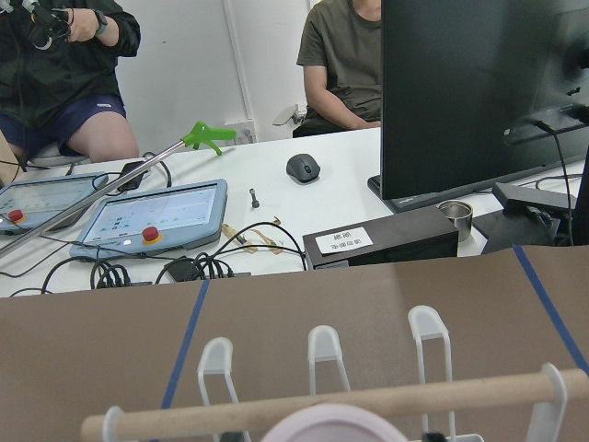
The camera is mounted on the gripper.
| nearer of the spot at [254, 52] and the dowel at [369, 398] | the dowel at [369, 398] |
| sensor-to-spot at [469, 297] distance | 48 cm |
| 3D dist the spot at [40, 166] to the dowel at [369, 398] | 155 cm |
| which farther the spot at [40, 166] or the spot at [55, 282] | the spot at [40, 166] |
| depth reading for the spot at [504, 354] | 41 cm |
